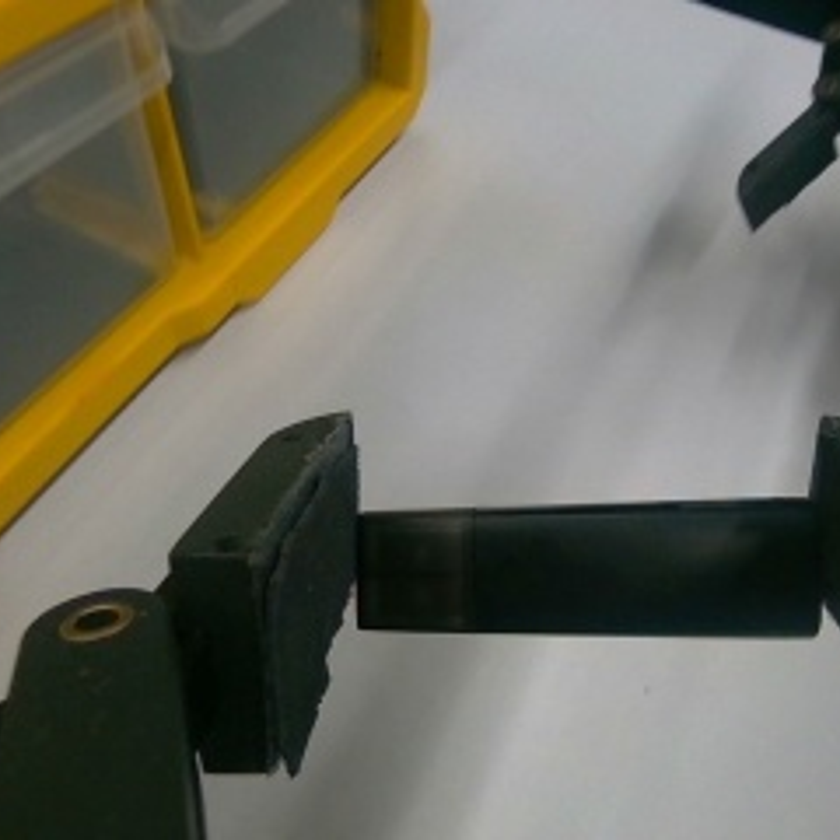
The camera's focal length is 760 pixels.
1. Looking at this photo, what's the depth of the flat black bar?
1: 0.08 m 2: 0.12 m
1
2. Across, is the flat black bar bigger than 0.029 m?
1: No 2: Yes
1
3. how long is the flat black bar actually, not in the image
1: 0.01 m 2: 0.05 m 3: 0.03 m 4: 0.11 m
2
